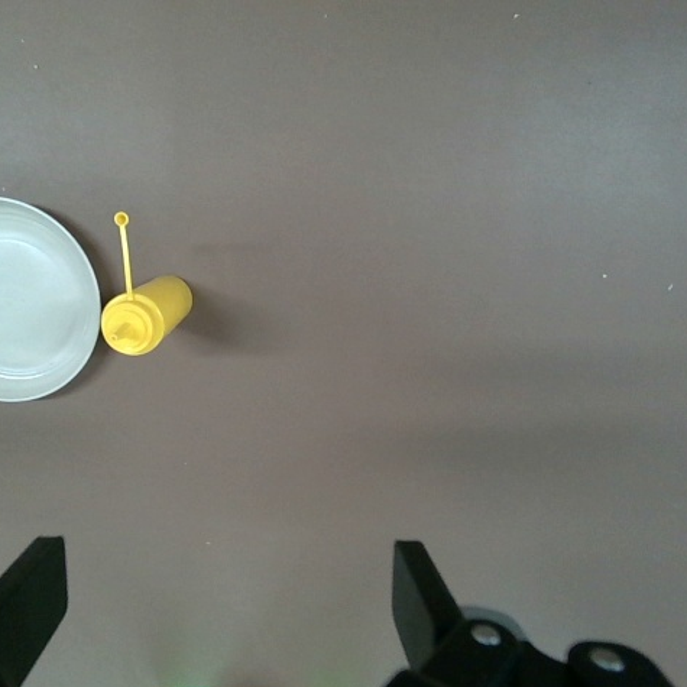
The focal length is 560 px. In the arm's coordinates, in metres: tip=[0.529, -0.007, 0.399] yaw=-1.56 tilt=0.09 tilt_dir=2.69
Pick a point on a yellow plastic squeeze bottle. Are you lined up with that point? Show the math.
Yellow plastic squeeze bottle: pixel (138, 318)
Where the gripper would land: (271, 331)
Gap right in the image: about -0.091 m
Gap up in the image: about 0.035 m
Image right, in the arm's axes = (cos(yaw), sin(yaw)) = (cos(-1.56), sin(-1.56)) = (0.011, -1.000)
Image up, in the arm's axes = (-sin(yaw), cos(yaw)) = (1.000, 0.011)
Move = gap right * image right + gap up * image up = -0.091 * (0.011, -1.000) + 0.035 * (1.000, 0.011) = (0.034, 0.091) m
Goal = tip + move = (0.529, -0.007) + (0.034, 0.091) = (0.563, 0.084) m
Distance to move = sqrt(0.034^2 + 0.091^2) = 0.097 m
Lined up (within 0.02 m)? 0.097 >= 0.02, so no
